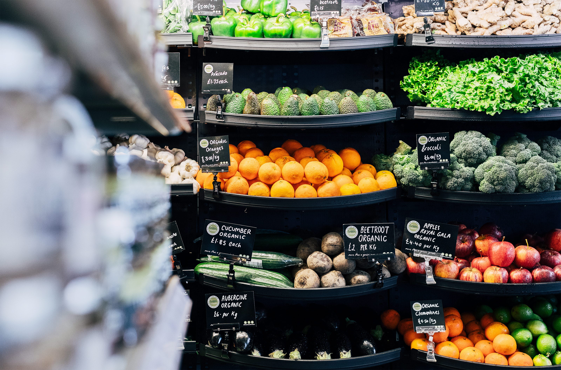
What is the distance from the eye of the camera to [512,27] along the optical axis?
2.25 metres

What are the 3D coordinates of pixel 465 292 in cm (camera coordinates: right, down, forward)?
(105, 61, 215)

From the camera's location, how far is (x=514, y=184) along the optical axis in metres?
2.09

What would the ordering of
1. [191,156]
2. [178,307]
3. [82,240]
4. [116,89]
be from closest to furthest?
[82,240] < [116,89] < [178,307] < [191,156]

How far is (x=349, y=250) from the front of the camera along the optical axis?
2.06 metres

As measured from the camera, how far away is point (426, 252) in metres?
2.15

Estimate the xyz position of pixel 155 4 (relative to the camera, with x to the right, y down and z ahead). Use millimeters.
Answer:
(-210, -303, 641)

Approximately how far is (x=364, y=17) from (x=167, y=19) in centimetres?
116

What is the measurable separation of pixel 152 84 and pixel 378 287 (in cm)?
195

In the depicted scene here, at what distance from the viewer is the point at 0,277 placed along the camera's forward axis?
0.21 meters

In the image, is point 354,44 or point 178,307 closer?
point 178,307

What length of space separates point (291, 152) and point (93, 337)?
2.05 meters

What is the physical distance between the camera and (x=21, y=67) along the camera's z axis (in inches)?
9.1

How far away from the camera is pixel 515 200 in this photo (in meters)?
2.10

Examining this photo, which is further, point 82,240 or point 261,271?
point 261,271

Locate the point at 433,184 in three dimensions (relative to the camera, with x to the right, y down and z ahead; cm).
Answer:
(86, 0, 213)

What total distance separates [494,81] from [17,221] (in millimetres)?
2360

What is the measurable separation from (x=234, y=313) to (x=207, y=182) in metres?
0.73

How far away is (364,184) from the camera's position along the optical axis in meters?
2.15

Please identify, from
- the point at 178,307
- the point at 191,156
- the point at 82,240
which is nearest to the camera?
the point at 82,240

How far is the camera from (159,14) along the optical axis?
2207 millimetres

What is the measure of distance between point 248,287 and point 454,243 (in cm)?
115

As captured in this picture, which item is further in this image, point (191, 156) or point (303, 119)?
point (191, 156)
